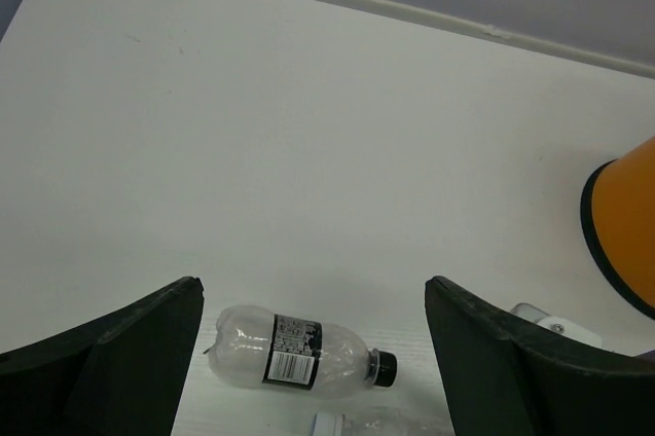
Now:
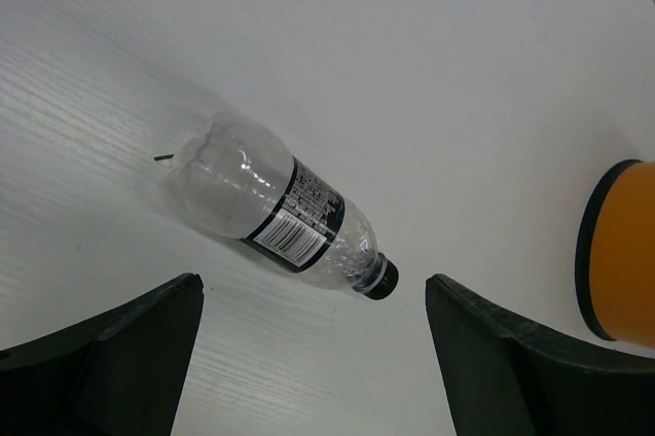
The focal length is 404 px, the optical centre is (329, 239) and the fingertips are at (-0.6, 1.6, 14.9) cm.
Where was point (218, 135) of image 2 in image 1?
[224, 324]
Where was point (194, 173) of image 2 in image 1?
[218, 352]
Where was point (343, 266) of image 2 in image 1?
[342, 371]
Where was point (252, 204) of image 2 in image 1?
[255, 356]
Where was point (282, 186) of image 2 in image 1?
[269, 336]
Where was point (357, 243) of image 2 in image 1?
[341, 351]
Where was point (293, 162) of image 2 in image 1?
[274, 318]
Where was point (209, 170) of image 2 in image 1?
[223, 346]
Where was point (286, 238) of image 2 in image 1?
[286, 368]
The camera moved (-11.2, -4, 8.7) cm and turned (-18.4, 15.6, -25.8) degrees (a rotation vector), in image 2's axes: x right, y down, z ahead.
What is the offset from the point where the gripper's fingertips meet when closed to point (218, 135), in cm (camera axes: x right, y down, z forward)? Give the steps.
In image 1: (224, 324)
Lens distortion: small
Without the rotation = (224, 324) rotated by (18.4, -15.6, 25.8) degrees = (96, 110)
Disparity in x = 96 - 218 = -122 px
Pixels from centre = 96 - 329 = -233 px
Depth = (focal length × move right - pixels from centre × move ahead) / disparity = (404 × (-11.2) - (-233) × 8.7) / (-122) = (-4524.8 - (-2027.1)) / (-122) = -2497.7 / (-122) = 20.5 cm
Right of the camera = (x - centre x) × depth / focal length = (218 - 329) × 20.5 / 404 = -5.6 cm
Down from the camera = (y - centre y) × depth / focal length = (135 - 239) × 20.5 / 404 = -5.3 cm
Offset = (right, down, depth) - fingertips = (-5.6, -5.3, 20.5) - (-0.6, 1.6, 14.9) = (-5.0, -6.9, 5.6) cm
Between the fingers? no
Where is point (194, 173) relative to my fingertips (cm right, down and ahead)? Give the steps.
In image 1: (218, 352)
Lens distortion: small
Without the rotation = (218, 352) rotated by (18.4, -15.6, 25.8) degrees = (79, 136)
Disparity in x = 79 - 194 = -115 px
Pixels from centre = 79 - 329 = -250 px
Depth = (focal length × move right - pixels from centre × move ahead) / disparity = (404 × (-11.2) - (-250) × 8.7) / (-115) = (-4524.8 - (-2175)) / (-115) = -2349.8 / (-115) = 20.4 cm
Right of the camera = (x - centre x) × depth / focal length = (194 - 329) × 20.4 / 404 = -6.8 cm
Down from the camera = (y - centre y) × depth / focal length = (173 - 239) × 20.4 / 404 = -3.3 cm
Offset = (right, down, depth) - fingertips = (-6.8, -3.3, 20.4) - (-0.6, 1.6, 14.9) = (-6.2, -4.9, 5.5) cm
Between the fingers? no
